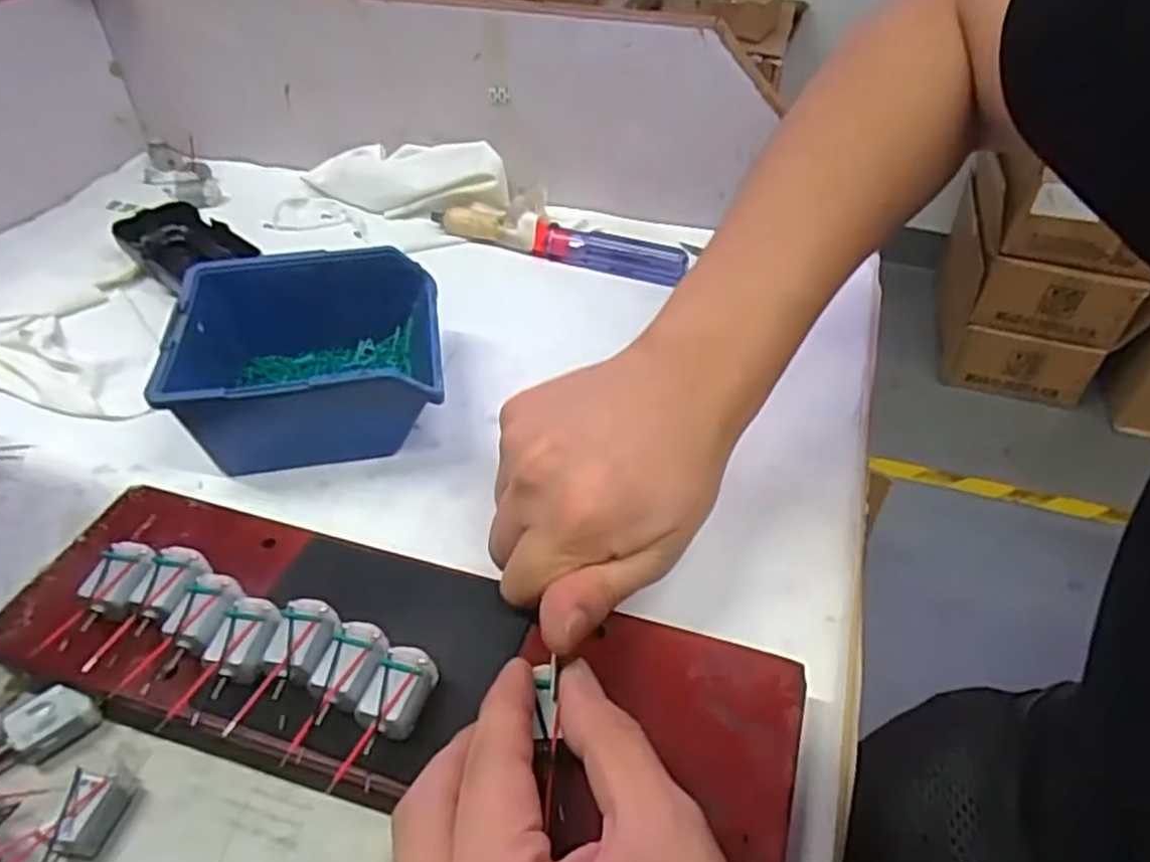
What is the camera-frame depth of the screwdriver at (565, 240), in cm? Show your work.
Opposite edges: (442, 214), (687, 272)
True size across the line of sight ≈ 16.8 cm
Apparent size = √((687 - 442)² + (272 - 214)²) = 252 px
Focal length ≈ 790 px
Distance = focal length · true size / apparent size = 790 · 16.8 / 252 = 52.7 cm
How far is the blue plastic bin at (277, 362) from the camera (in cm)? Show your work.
Opposite edges: (145, 386), (444, 386)
True size across the line of sight ≈ 15.1 cm
Apparent size = 444 - 145 = 299 px
Distance = focal length · true size / apparent size = 790 · 15.1 / 299 = 39.9 cm
